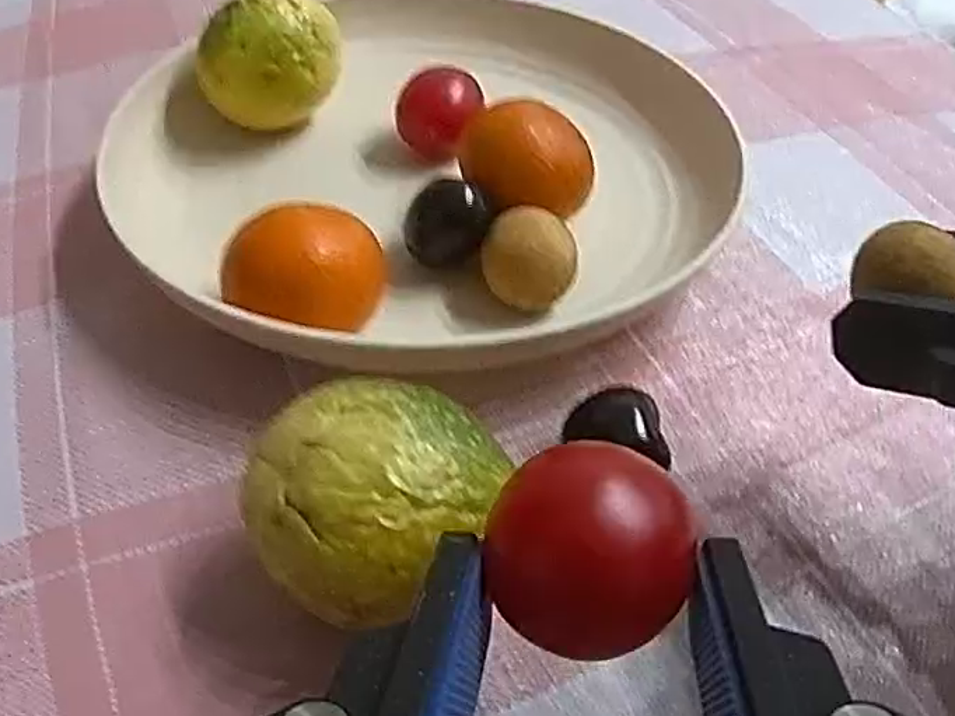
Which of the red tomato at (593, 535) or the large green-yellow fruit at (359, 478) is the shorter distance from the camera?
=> red tomato
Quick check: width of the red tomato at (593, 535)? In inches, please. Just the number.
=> 1.2
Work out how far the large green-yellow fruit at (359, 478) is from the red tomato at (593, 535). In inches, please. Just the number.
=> 1.8
